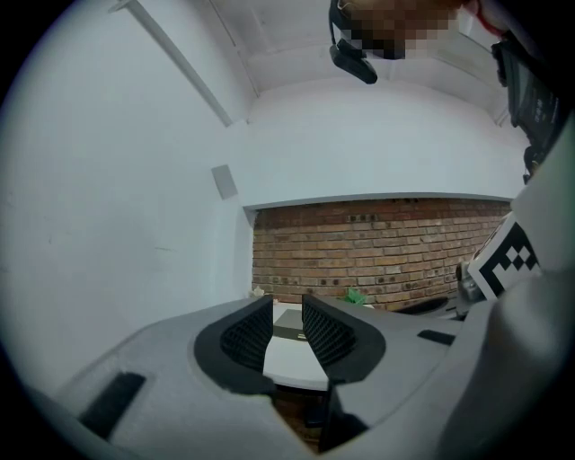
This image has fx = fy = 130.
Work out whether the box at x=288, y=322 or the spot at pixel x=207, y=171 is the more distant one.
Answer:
The spot at pixel x=207, y=171.
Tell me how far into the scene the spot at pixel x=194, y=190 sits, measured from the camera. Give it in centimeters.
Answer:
68.4 cm.
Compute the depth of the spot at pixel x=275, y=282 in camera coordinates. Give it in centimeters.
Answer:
89.2 cm.
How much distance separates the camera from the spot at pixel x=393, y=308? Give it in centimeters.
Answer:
65.5 cm.
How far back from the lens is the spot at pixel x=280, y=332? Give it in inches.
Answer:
16.6 in.
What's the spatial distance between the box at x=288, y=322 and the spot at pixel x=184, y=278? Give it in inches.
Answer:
22.1 in.
